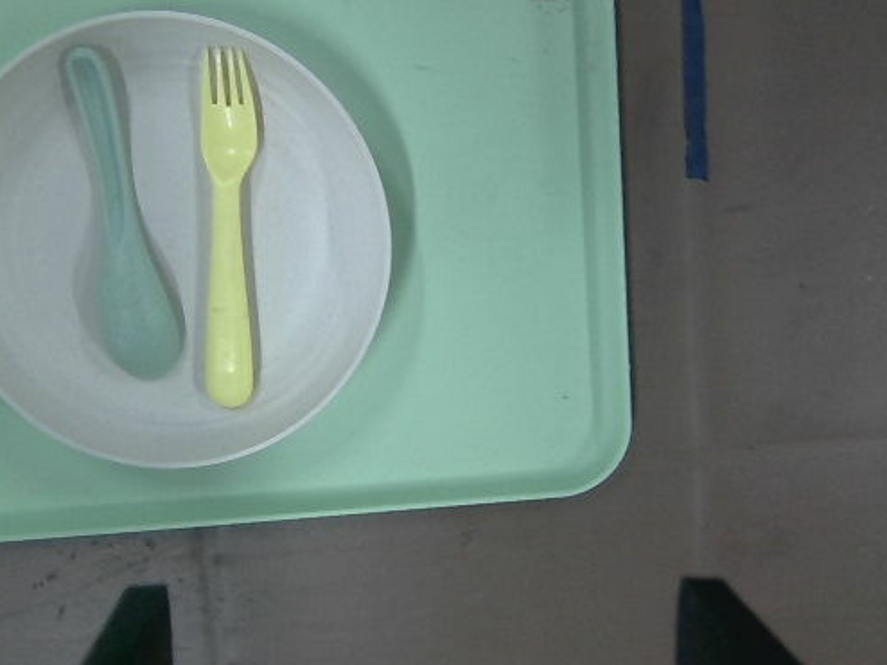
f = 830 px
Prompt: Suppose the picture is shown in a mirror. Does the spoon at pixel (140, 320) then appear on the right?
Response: yes

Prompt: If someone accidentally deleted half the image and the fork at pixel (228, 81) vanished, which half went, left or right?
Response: left

